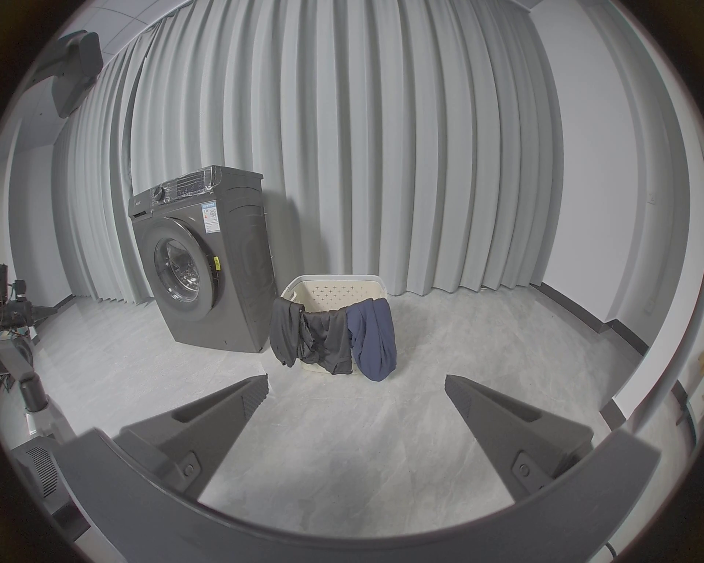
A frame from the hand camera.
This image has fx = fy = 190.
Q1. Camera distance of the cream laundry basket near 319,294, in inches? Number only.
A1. 34.2

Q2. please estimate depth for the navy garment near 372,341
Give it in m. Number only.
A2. 0.590

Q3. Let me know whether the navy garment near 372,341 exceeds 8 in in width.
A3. no

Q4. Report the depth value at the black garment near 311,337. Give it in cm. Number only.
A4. 61.5

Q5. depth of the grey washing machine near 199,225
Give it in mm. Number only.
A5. 581

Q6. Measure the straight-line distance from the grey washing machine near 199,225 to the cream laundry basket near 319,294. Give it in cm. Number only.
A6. 57.4

